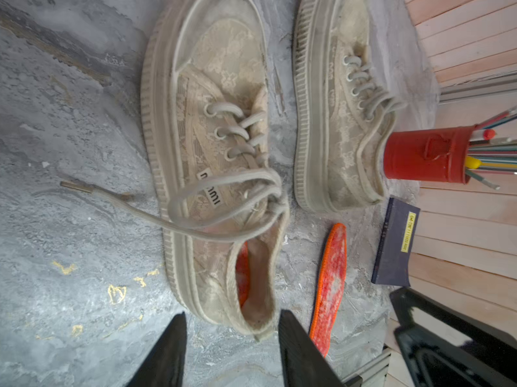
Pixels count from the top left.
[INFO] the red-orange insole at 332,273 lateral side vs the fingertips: right
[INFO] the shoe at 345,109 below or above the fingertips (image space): above
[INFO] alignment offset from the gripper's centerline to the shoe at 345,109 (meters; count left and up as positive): (-0.12, 0.06)
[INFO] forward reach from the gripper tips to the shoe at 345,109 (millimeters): 180
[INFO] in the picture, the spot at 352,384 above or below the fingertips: below
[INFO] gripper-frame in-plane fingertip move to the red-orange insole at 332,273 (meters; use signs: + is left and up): (-0.16, -0.17)
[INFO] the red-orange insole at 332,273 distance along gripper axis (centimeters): 20
